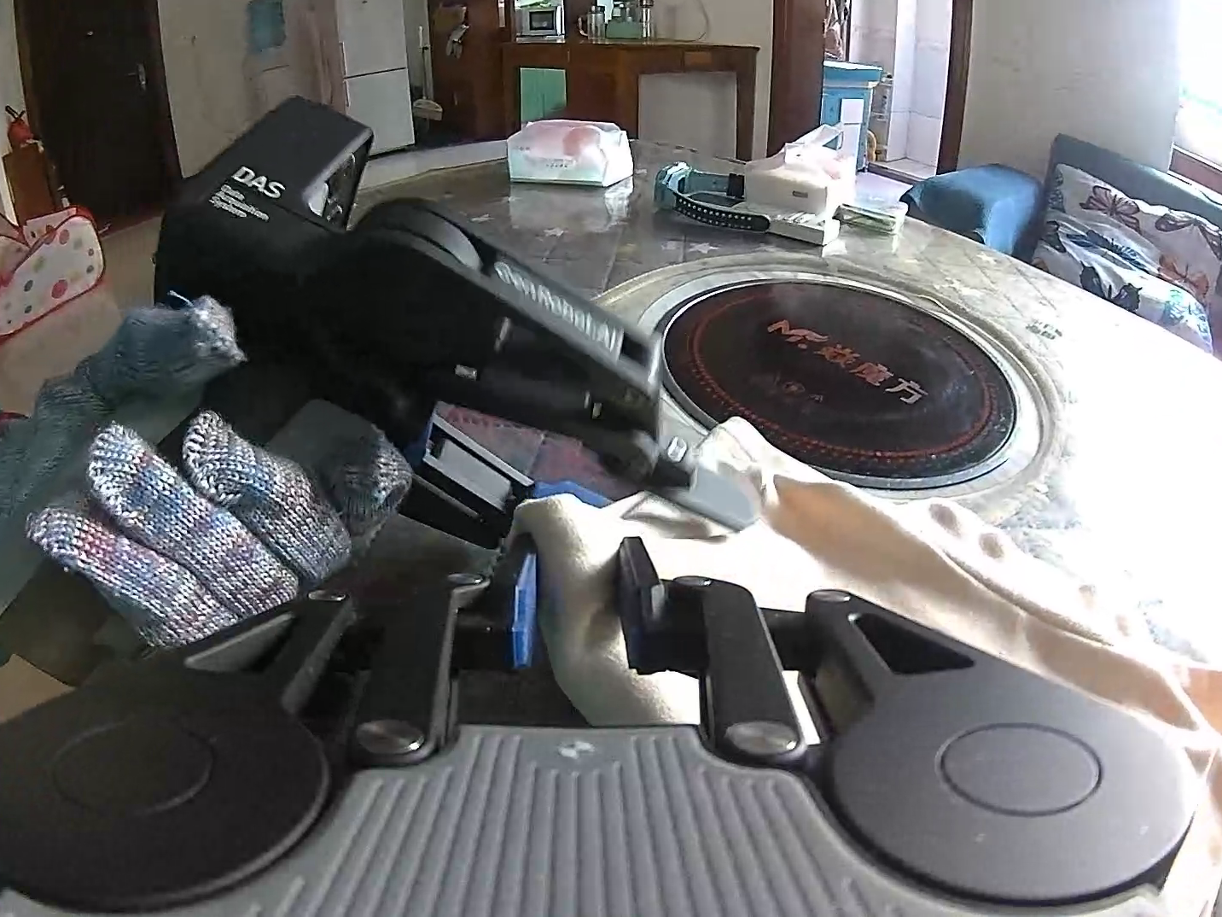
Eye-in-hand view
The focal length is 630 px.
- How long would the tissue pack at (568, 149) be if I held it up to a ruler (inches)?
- 5.5 inches
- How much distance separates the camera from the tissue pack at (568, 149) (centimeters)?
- 65.0 centimeters
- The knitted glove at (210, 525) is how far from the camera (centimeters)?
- 13.5 centimeters
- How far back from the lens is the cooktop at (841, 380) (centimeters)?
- 34.2 centimeters
